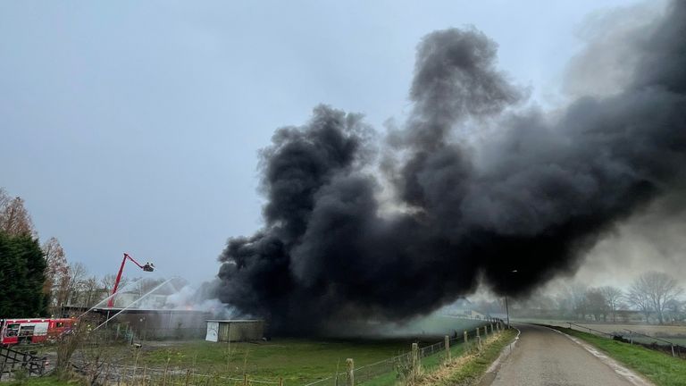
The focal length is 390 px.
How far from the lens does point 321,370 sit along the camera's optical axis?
886 inches

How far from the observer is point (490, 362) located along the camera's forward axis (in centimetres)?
1550

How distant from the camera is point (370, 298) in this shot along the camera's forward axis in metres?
52.9

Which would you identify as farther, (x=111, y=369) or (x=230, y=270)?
(x=230, y=270)

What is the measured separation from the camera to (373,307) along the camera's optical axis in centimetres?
5575

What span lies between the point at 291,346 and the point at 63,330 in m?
24.6

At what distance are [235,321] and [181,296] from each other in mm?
31195

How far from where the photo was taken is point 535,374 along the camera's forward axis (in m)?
12.7

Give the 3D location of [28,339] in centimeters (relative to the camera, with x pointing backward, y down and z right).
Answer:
(-3155, 1167, -2516)

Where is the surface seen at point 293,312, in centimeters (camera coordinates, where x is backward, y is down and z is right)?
(-5753, 1738, -723)

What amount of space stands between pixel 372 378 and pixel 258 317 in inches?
1675

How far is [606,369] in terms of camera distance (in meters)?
14.1

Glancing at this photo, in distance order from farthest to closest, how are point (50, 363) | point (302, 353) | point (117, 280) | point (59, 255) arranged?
point (117, 280)
point (59, 255)
point (302, 353)
point (50, 363)

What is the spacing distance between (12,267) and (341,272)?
3417 cm

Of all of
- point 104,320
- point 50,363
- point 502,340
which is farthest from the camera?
point 104,320

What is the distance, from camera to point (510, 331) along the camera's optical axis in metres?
34.3

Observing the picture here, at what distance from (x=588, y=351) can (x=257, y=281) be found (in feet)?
143

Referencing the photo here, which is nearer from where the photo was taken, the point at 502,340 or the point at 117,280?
the point at 502,340

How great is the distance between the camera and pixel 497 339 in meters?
24.0

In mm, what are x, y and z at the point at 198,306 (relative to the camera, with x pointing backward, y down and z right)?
(-62625, 17927, -22887)

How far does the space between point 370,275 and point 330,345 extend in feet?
35.8

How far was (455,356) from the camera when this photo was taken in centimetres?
1590

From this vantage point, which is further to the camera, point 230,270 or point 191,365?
point 230,270
